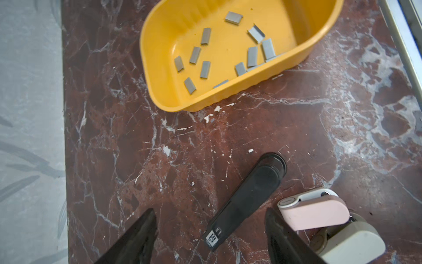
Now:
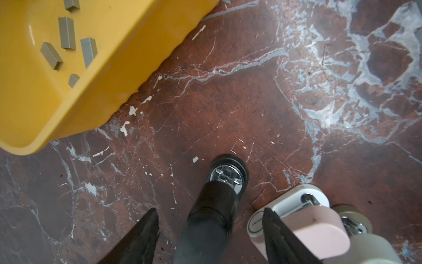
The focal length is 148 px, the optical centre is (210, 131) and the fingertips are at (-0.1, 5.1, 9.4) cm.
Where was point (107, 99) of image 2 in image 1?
[215, 97]
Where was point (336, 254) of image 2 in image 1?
[339, 222]
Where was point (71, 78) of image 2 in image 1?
[187, 79]
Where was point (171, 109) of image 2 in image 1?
[244, 114]
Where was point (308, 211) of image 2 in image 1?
[326, 196]
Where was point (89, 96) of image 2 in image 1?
[215, 92]
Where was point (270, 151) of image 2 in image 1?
[305, 159]
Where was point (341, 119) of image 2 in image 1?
[359, 150]
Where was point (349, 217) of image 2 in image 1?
[353, 217]
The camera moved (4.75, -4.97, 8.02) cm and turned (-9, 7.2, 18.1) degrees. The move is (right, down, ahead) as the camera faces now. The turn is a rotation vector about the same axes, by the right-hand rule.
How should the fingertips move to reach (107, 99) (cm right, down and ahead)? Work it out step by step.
Match in image 1: (215, 97)
Lens distortion: small
With the camera's turn undone = (215, 97) rotated by (9, -7.2, -18.1) degrees = (181, 75)
Parallax in x = 181 − 107 = 74 px
Pixels from centre = 181 − 210 = -29 px
Depth = (focal length × move right − pixels from centre × move ahead) ÷ parallax = (148 × 4.75 − (-29) × 8.02) ÷ 74 = (703 − (-232.58)) ÷ 74 = 935.58 ÷ 74 = 12.6 cm
Right of the camera ≈ -8.7 cm
Down from the camera ≈ -2.5 cm
Offset = (right, down, depth) − fingertips = (-8.7, -2.5, 12.6) − (-0.1, 5.1, 9.4) = (-8.6, -7.6, 3.2) cm
Between the fingers? no
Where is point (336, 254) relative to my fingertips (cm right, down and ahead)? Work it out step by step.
Match in image 1: (339, 222)
Lens distortion: small
With the camera's turn undone = (339, 222) rotated by (9, -7.2, -18.1) degrees = (318, 152)
Parallax in y = 152 − 254 = -102 px
Pixels from centre = 152 − 131 = 21 px
Depth = (focal length × move down − pixels from centre × move ahead) ÷ parallax = (148 × (-4.97) − 21 × 8.02) ÷ (-102) = (-735.56 − 168.42) ÷ (-102) = -903.98 ÷ (-102) = 8.9 cm
Right of the camera ≈ 7.6 cm
Down from the camera ≈ 6.9 cm
Offset = (right, down, depth) − fingertips = (7.6, 6.9, 8.9) − (-0.1, 5.1, 9.4) = (7.7, 1.8, -0.5) cm
Between the fingers? no
